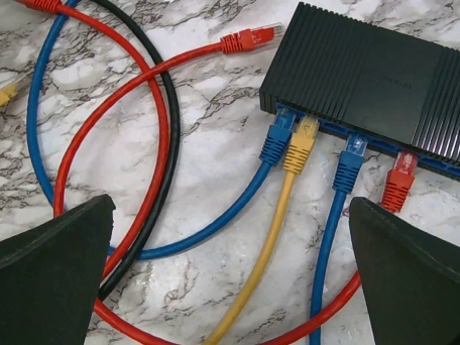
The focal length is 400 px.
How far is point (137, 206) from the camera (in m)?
0.24
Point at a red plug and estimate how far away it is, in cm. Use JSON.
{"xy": [400, 179], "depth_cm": 21.7}
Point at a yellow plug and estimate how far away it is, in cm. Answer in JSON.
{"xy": [302, 141], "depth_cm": 22.8}
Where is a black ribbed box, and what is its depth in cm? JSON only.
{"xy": [437, 101], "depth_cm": 21.7}
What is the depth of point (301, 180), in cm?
23.9
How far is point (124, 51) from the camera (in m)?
0.28
